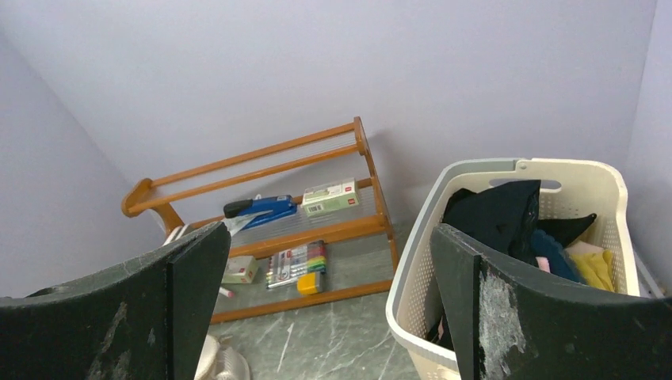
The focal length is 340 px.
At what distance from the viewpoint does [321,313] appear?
69.4 cm

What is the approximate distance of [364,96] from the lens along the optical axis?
676 mm

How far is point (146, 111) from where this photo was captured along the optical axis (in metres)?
0.80

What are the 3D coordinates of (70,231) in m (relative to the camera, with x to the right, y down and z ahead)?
(-0.651, 0.104, 0.816)

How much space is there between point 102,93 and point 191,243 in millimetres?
882

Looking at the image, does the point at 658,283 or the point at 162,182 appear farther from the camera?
the point at 162,182

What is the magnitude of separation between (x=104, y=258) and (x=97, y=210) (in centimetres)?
12.7

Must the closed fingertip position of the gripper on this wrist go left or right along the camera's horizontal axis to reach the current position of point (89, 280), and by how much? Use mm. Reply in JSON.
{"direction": "left", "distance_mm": 58}

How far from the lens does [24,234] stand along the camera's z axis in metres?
0.73

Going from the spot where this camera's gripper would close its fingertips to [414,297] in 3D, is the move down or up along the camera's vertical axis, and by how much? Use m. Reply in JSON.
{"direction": "down", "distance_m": 0.138}

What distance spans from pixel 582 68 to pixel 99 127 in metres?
1.06

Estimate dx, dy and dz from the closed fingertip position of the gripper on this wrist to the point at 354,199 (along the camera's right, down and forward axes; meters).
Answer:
(0.030, 0.004, 0.530)

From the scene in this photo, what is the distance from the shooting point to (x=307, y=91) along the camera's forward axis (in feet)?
2.27

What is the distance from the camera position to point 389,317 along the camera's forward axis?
0.42m

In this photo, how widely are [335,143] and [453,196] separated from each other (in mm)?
247

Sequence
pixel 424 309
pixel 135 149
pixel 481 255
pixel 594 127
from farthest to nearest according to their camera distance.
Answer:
pixel 135 149 → pixel 594 127 → pixel 424 309 → pixel 481 255

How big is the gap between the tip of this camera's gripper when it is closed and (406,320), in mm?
358

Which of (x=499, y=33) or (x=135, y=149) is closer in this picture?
(x=499, y=33)

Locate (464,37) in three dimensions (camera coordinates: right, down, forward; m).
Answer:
(0.207, -0.254, 0.576)

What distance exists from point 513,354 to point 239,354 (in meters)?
0.70

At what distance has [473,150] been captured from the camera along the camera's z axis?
27.53 inches

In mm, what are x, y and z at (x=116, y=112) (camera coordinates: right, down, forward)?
(-546, -183, 823)

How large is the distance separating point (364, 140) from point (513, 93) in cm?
28.5

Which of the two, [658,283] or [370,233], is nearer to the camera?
[658,283]

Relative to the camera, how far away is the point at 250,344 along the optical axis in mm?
687

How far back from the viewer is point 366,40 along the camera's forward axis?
1.999 ft

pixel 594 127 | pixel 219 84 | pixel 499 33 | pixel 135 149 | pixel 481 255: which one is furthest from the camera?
pixel 135 149
